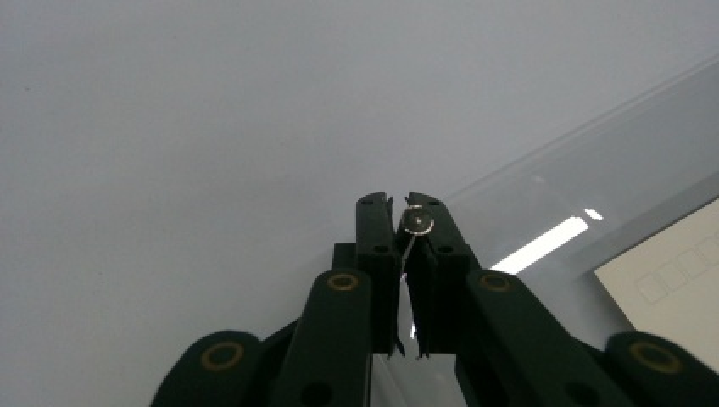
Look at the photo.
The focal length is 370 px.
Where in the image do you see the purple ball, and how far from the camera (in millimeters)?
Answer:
purple ball not found
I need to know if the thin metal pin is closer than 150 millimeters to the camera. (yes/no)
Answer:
yes
